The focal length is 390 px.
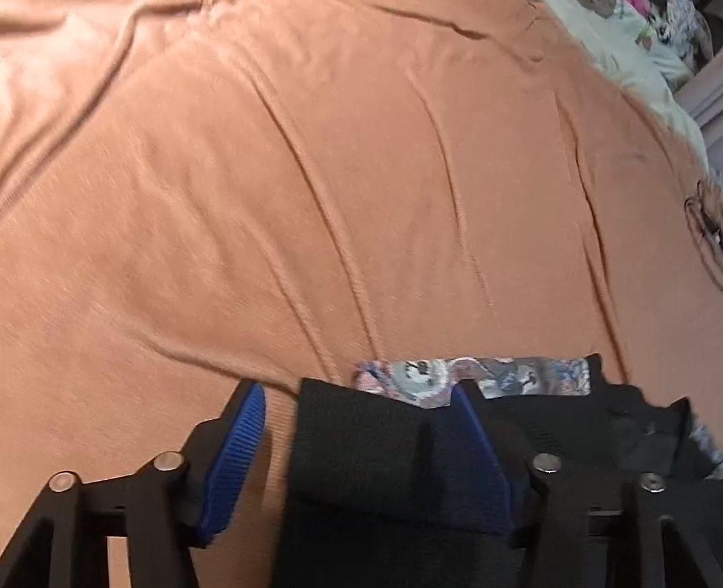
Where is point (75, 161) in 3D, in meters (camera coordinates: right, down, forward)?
(-0.156, -0.071, 0.158)

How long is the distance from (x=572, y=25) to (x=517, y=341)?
713mm

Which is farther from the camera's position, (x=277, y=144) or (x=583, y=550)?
(x=277, y=144)

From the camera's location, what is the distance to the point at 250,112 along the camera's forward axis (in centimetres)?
21.9

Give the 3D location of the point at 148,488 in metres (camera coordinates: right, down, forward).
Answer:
(-0.043, 0.040, 0.062)

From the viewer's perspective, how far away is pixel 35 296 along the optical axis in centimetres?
12.6

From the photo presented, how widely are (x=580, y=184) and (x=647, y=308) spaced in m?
0.148

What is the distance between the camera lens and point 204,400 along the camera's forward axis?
5.67 inches

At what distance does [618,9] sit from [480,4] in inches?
37.88

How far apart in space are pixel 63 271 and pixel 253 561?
150 millimetres

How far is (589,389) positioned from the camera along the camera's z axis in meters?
0.221

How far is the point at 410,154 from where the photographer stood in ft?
0.847

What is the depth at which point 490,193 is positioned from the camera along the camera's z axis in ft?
0.903

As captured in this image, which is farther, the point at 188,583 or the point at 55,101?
the point at 55,101

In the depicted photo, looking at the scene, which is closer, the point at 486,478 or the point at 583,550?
the point at 583,550

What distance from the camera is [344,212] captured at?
213 millimetres

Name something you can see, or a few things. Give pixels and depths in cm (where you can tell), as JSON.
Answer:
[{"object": "orange blanket", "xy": [288, 163], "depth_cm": 21.3}, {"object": "patterned cloth", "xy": [476, 373]}, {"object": "black knit garment", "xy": [370, 477]}]

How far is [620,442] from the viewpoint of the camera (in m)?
0.209
